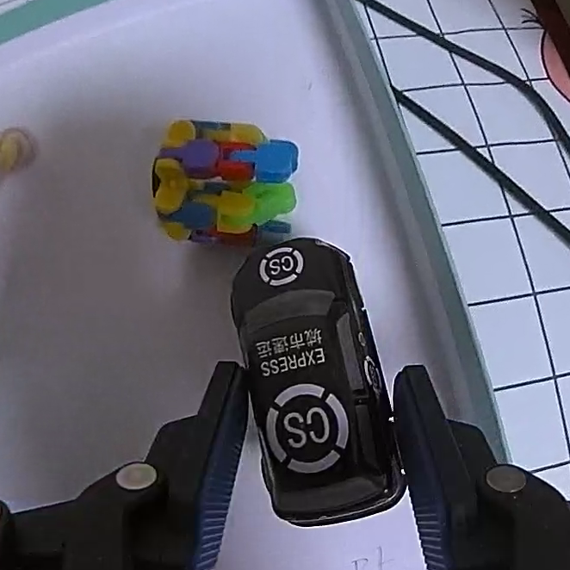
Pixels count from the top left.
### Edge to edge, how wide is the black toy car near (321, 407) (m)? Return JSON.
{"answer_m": 0.03}

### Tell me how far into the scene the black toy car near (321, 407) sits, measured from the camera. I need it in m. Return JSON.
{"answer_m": 0.10}

